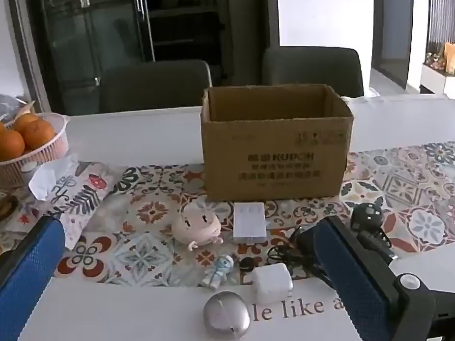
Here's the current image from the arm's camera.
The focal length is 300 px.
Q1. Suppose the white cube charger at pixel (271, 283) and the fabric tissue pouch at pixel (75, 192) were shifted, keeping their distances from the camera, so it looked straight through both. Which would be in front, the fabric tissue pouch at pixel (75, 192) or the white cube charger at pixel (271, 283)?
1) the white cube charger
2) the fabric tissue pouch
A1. 1

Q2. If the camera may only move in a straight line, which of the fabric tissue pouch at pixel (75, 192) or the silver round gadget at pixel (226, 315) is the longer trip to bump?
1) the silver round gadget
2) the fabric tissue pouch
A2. 2

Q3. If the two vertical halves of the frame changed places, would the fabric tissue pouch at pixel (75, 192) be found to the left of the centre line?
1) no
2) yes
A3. 1

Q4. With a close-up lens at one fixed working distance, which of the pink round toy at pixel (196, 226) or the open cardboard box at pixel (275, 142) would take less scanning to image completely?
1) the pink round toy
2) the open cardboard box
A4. 1

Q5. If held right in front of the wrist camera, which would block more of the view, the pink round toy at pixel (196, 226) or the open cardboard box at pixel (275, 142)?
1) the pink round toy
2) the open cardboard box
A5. 2

